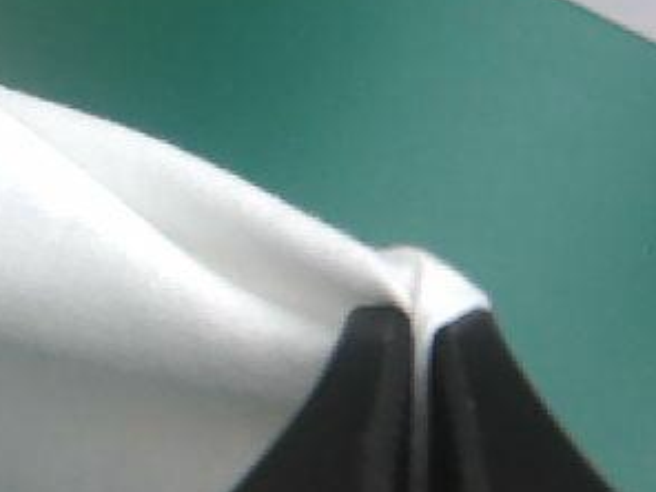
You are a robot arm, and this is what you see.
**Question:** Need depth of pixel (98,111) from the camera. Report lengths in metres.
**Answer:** 0.60

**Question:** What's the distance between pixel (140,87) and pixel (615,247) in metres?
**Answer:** 0.27

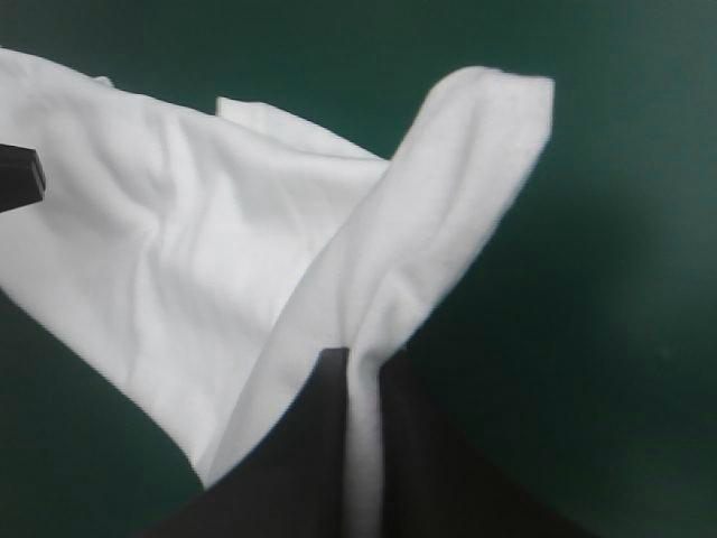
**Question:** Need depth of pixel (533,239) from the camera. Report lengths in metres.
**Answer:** 0.19

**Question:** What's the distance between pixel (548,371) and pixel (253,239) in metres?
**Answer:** 0.12

